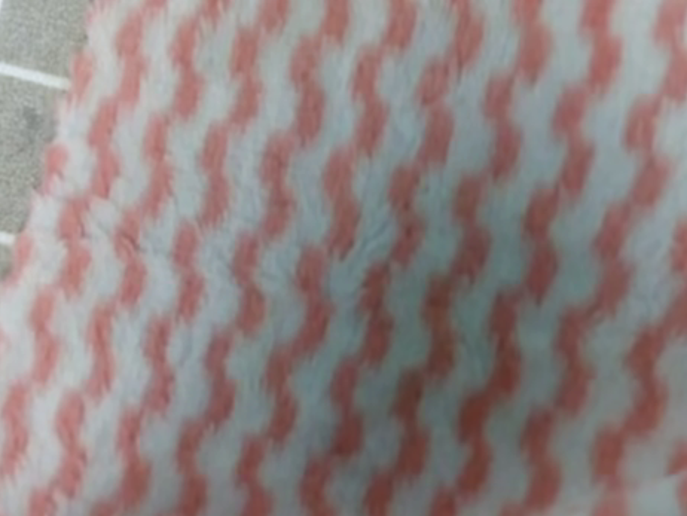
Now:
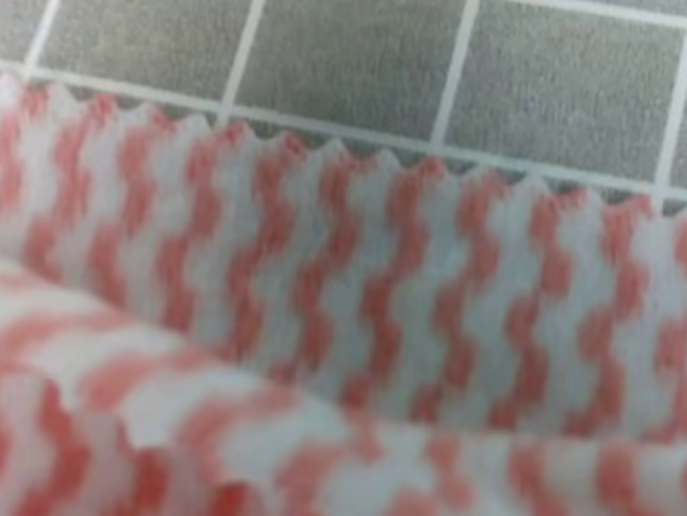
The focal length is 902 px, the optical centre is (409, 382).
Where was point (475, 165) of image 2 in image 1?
out of view
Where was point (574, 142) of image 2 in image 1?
out of view
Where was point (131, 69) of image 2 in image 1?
out of view
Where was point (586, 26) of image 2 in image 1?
out of view
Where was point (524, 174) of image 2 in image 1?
out of view
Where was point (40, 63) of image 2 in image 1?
out of view
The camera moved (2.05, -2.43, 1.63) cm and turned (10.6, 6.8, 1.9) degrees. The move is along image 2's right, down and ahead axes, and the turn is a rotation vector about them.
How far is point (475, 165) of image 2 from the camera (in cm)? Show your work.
Same point in image 1: out of view, so can't triangulate
Estimated depth ≈ 19.4 cm
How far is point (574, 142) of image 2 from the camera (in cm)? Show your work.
Same point in image 1: out of view, so can't triangulate
Estimated depth ≈ 19.4 cm
